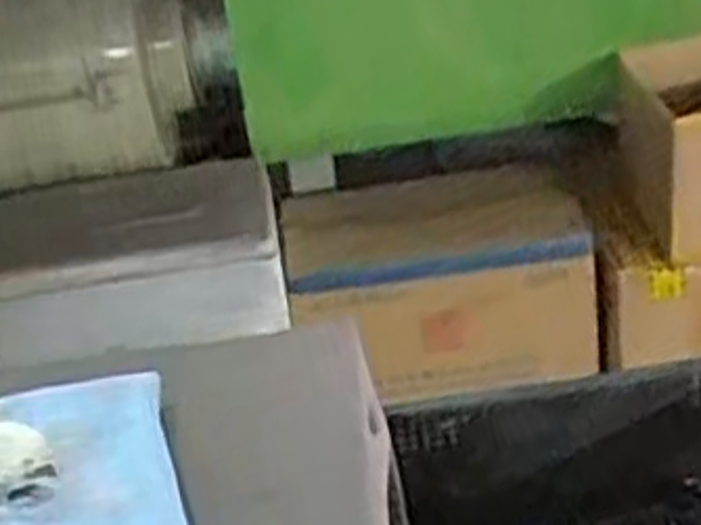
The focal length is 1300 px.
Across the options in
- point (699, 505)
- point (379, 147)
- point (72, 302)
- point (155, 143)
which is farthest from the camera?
point (155, 143)

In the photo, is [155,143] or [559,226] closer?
[559,226]

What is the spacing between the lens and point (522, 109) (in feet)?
9.02

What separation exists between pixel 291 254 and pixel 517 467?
3.558ft

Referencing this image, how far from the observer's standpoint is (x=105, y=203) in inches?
82.75

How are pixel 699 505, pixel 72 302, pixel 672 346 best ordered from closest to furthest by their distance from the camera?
pixel 699 505, pixel 72 302, pixel 672 346

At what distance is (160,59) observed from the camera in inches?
99.23

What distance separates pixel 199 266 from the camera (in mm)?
1833

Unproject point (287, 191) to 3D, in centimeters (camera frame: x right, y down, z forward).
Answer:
(-11.6, -13.2, 243.0)

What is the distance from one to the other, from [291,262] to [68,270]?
311 mm

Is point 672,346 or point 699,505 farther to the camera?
point 672,346

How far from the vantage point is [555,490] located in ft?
2.64

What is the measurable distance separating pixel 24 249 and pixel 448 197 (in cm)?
73.0

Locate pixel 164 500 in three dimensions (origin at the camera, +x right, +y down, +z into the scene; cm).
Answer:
(-8.3, 10.6, 57.6)

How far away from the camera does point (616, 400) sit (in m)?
0.81

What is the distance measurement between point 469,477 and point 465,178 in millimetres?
1294

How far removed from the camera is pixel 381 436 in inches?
27.37

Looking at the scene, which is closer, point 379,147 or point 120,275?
point 120,275

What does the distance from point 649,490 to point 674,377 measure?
0.07 meters

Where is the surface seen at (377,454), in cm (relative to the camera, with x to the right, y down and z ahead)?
(1.4, 10.3, 68.8)

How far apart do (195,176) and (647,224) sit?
0.73 metres

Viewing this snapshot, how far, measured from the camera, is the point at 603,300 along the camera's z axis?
2.02 m

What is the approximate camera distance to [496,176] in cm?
210.5
